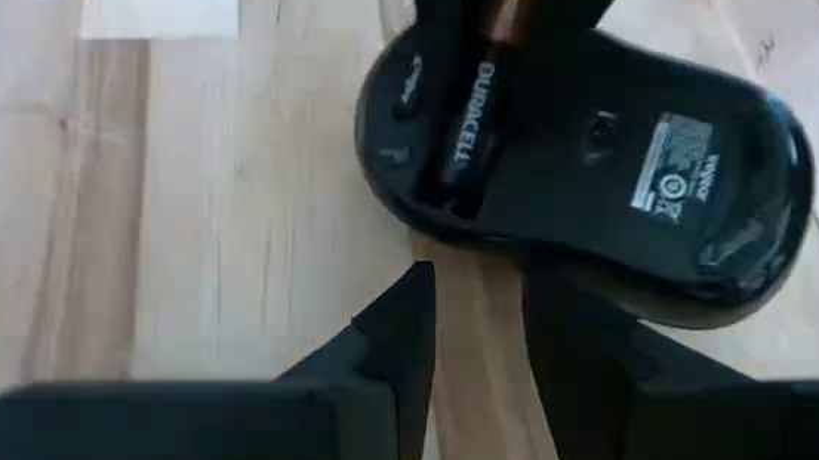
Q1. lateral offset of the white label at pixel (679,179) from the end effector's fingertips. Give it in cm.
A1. Right: 4.4 centimetres.

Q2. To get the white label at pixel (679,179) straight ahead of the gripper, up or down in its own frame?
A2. Up.

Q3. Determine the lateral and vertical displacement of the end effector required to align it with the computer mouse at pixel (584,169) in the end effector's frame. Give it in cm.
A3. Right: 2.3 centimetres, up: 2.5 centimetres.

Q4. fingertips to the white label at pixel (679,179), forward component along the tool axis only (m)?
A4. Roughly 0.008 metres.

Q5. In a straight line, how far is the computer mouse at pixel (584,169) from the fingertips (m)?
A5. Roughly 0.036 metres.

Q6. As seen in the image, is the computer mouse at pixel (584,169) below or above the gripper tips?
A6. Above.

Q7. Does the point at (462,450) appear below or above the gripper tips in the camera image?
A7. Below.

